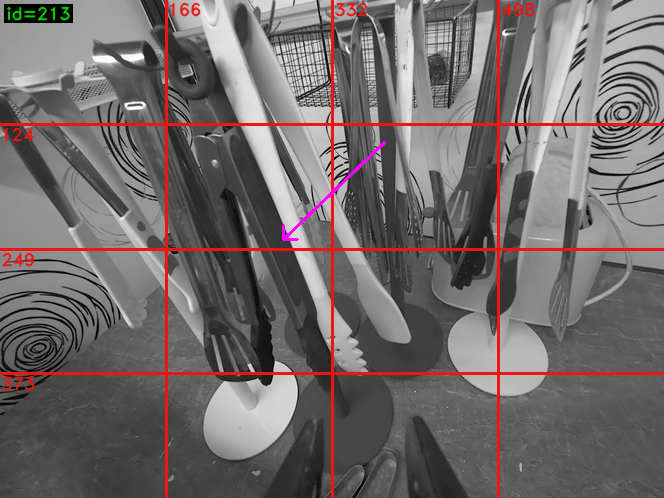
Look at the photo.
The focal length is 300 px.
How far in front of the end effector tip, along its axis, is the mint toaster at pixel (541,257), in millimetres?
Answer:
297mm
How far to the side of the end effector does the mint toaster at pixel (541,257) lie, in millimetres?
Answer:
right 235mm
